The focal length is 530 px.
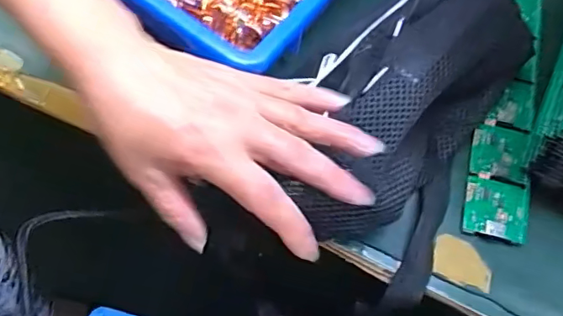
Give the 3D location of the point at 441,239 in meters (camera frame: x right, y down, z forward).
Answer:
(0.116, 0.059, 0.384)

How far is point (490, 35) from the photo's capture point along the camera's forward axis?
0.380m

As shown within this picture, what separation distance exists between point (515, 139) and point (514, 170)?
0.028 metres

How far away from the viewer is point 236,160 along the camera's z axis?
27.2cm

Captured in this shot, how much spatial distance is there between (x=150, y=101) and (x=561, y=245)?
0.316 metres

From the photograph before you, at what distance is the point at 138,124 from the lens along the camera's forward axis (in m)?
0.271

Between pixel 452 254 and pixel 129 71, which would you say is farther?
pixel 452 254

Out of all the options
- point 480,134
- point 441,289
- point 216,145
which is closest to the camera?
point 216,145

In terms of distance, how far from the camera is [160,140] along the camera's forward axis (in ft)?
0.887

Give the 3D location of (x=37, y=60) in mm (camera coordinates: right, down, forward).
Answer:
(-200, -80, 435)

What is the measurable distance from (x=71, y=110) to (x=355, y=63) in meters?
0.219

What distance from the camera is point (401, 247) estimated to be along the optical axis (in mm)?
378

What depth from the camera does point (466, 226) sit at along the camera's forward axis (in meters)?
0.385

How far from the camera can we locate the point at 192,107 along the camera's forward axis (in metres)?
0.274

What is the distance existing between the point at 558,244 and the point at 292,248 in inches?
9.20

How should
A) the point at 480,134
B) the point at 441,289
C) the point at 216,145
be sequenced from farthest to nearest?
the point at 480,134
the point at 441,289
the point at 216,145

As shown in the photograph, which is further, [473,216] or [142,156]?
[473,216]

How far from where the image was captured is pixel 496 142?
412mm

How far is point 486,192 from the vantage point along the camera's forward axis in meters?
0.394

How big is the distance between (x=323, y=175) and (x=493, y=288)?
0.571 feet

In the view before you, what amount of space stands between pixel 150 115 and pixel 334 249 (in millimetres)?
172

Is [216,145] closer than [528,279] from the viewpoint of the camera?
Yes

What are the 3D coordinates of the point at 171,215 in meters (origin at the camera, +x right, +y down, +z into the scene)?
(-0.061, 0.032, 0.298)
